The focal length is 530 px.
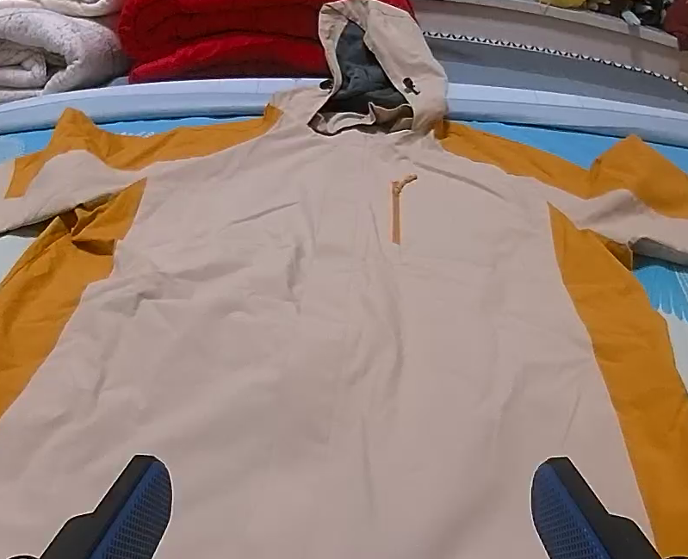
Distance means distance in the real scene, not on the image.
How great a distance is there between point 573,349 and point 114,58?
980mm

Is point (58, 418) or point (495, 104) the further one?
point (495, 104)

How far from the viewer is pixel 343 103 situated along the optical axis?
749 millimetres

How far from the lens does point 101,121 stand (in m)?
0.82

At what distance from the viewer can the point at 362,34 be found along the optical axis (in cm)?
81.7

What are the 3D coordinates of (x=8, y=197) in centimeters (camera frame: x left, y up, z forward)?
(43.9, 11.4, 59.3)

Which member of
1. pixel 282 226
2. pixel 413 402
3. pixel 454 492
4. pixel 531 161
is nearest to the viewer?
pixel 454 492

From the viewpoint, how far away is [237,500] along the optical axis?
28.1 cm

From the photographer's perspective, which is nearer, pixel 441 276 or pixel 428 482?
pixel 428 482

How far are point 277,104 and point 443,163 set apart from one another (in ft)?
0.80

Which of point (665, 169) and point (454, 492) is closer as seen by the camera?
point (454, 492)

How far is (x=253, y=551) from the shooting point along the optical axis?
257mm

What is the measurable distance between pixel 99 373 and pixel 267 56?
72.5 cm

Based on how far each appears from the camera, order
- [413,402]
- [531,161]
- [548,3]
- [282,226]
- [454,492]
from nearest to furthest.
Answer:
[454,492] → [413,402] → [282,226] → [531,161] → [548,3]

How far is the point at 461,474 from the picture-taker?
11.56 inches

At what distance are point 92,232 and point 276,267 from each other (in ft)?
0.68

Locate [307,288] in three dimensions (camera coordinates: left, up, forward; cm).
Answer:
(3.0, -0.7, 43.6)

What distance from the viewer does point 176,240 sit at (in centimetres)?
49.7

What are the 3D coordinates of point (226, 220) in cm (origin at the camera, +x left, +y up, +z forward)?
(11.9, 6.0, 53.0)

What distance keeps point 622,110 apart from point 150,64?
900mm

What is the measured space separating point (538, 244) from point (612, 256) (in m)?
0.08

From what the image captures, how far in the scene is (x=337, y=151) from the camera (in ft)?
2.16

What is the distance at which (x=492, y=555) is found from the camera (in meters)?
0.25
